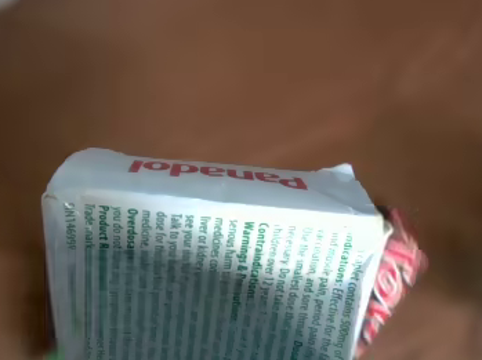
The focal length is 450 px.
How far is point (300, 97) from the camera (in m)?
0.365
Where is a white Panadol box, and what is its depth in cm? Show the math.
Position in the image: (198, 331)
Endpoints: (54, 314), (365, 314)
Size in pixels = 365 - 54 = 311 px
Real size: about 5.0 cm
Depth = focal length * real size / size in pixels = 450 * 5.0 / 311 = 7.2 cm
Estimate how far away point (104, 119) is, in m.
0.327
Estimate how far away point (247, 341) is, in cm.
7.2
